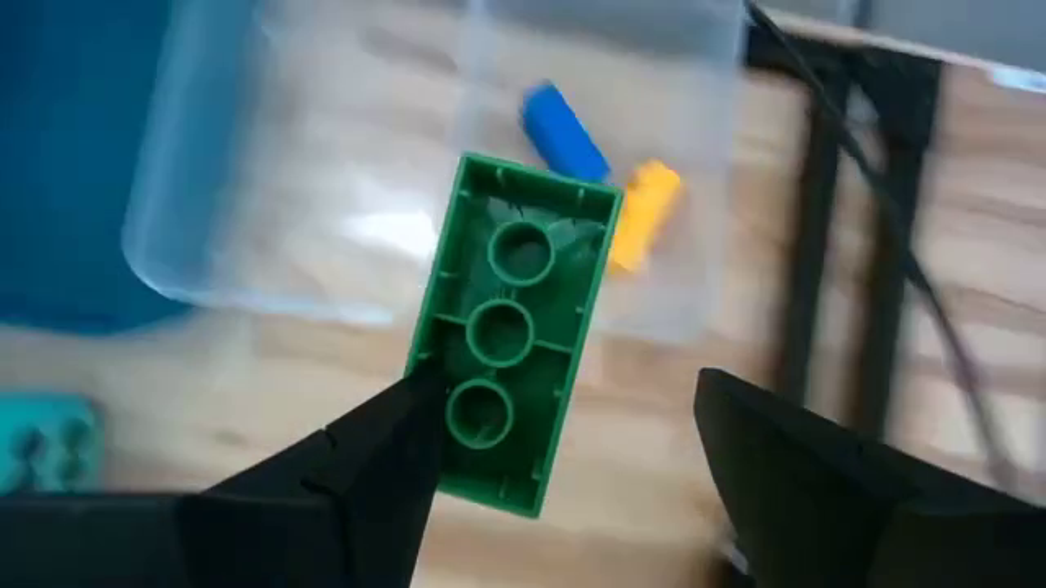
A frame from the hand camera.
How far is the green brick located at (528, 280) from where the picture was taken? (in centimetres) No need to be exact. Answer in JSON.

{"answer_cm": 10}

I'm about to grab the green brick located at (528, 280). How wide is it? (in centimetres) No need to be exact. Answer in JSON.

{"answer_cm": 3}

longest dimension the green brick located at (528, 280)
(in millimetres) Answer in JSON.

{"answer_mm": 64}

